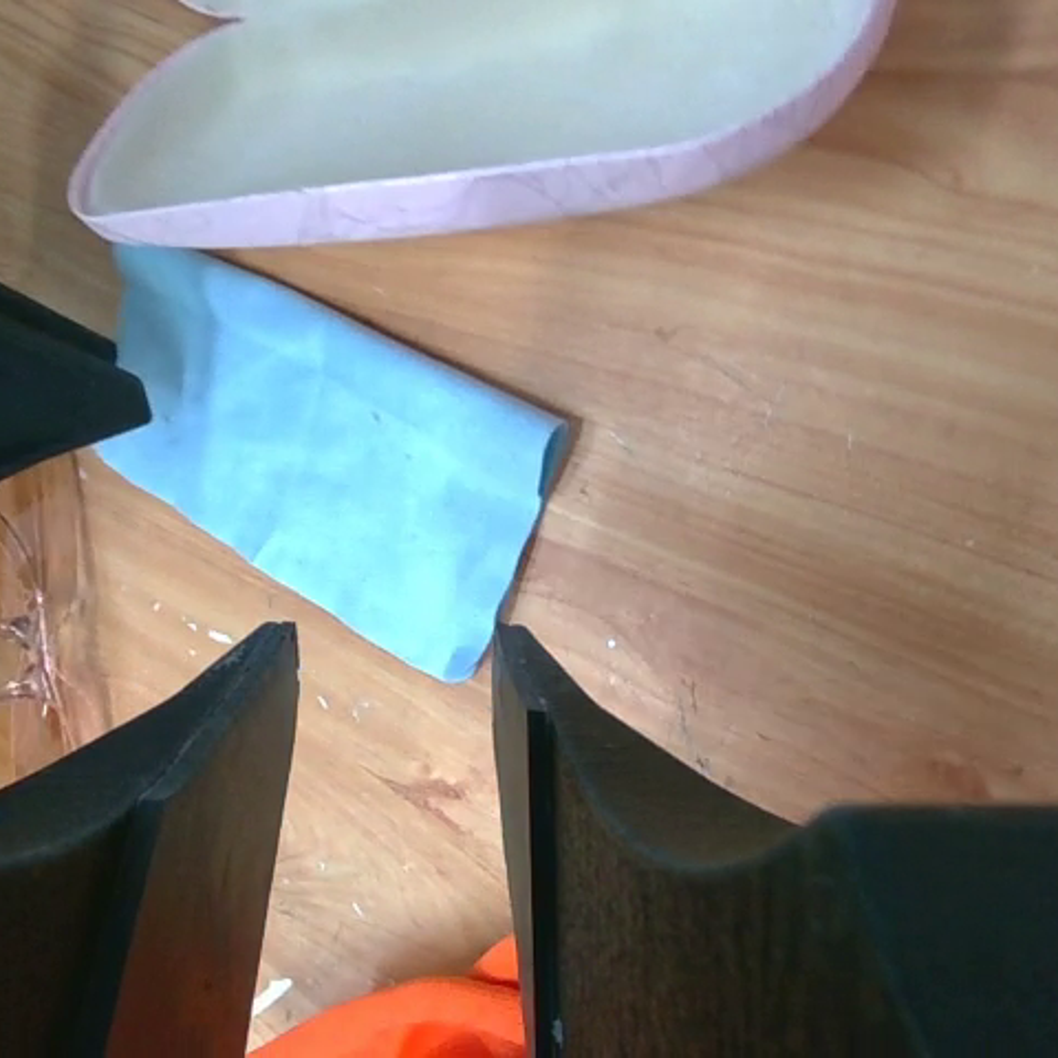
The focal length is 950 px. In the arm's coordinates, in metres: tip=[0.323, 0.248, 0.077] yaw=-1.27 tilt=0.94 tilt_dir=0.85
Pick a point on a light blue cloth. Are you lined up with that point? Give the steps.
Light blue cloth: at (338, 452)
Where the gripper would land if lowered vertically: (560, 596)
Gap right in the image ≈ -0.057 m
Gap up in the image ≈ 0.029 m
Image right, in the arm's axes = (cos(yaw), sin(yaw)) = (cos(-1.27), sin(-1.27)) = (0.296, -0.955)
Image up, in the arm's axes = (-sin(yaw), cos(yaw)) = (0.955, 0.296)
Move = gap right × image right + gap up × image up = -0.057 × (0.296, -0.955) + 0.029 × (0.955, 0.296) = (0.011, 0.063) m
New position = tip + move = (0.323, 0.248) + (0.011, 0.063) = (0.334, 0.311) m
Distance to move = √(0.011² + 0.063²) = 0.064 m
Lined up (within 0.02 m)? 0.064 ≥ 0.02, so no
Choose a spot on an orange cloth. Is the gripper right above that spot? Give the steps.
Orange cloth: at (448, 1015)
Where the gripper would land if lowered vertically: (560, 596)
Gap right in the image ≈ -0.014 m
Gap up in the image ≈ -0.087 m
Image right, in the arm's axes = (cos(yaw), sin(yaw)) = (cos(-1.27), sin(-1.27)) = (0.296, -0.955)
Image up, in the arm's axes = (-sin(yaw), cos(yaw)) = (0.955, 0.296)
Move = gap right × image right + gap up × image up = -0.014 × (0.296, -0.955) + (-0.087) × (0.955, 0.296) = (-0.087, -0.012) m
New position = tip + move = (0.323, 0.248) + (-0.087, -0.012) = (0.236, 0.236) m
Distance to move = √((-0.087)² + (-0.012)²) = 0.088 m
Lined up (within 0.02 m)? 0.088 ≥ 0.02, so no
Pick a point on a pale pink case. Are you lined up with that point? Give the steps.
Pale pink case: at (358, 120)
Where the gripper would land if lowered vertically: (560, 596)
Gap right in the image ≈ -0.040 m
Gap up in the image ≈ 0.097 m
Image right, in the arm's axes = (cos(yaw), sin(yaw)) = (cos(-1.27), sin(-1.27)) = (0.296, -0.955)
Image up, in the arm's axes = (-sin(yaw), cos(yaw)) = (0.955, 0.296)
Move = gap right × image right + gap up × image up = -0.040 × (0.296, -0.955) + 0.097 × (0.955, 0.296) = (0.081, 0.067) m
New position = tip + move = (0.323, 0.248) + (0.081, 0.067) = (0.404, 0.315) m
Distance to move = √(0.081² + 0.067²) = 0.105 m
Lined up (within 0.02 m)? 0.105 ≥ 0.02, so no
